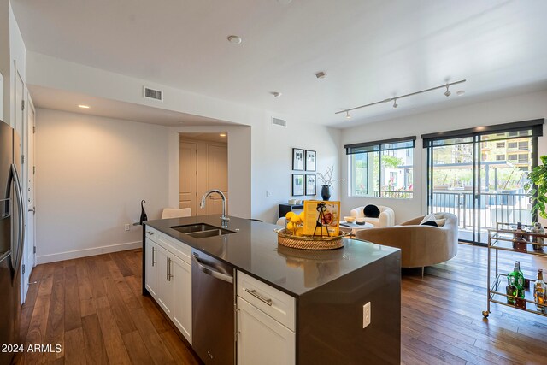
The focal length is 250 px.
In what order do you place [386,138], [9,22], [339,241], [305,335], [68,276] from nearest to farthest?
[305,335] < [339,241] < [9,22] < [68,276] < [386,138]

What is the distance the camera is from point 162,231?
231cm

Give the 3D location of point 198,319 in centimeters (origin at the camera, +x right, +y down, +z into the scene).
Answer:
(-52, 95, 175)

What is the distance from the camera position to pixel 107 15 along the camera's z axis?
241cm

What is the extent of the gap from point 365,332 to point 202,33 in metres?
3.01

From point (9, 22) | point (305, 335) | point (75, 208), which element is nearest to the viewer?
point (305, 335)

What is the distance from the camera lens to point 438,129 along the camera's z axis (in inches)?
217

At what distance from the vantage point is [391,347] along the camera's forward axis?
157 centimetres

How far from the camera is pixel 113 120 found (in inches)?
181

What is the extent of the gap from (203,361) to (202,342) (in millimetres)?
125

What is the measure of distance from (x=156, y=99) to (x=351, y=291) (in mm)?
3954

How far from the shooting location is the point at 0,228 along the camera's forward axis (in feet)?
5.08

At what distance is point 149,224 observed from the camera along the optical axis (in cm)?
270

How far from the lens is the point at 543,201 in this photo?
224 cm

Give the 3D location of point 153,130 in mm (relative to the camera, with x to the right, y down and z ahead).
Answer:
(-2408, -1045, 5059)

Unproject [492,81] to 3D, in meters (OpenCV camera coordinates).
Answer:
(3.42, -1.57, 3.93)

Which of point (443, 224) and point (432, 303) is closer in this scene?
point (432, 303)

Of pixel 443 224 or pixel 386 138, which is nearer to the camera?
pixel 443 224

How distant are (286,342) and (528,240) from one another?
2.56 m

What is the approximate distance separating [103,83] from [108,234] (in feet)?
8.69

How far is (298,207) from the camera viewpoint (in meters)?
5.77

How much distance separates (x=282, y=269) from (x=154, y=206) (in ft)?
14.8
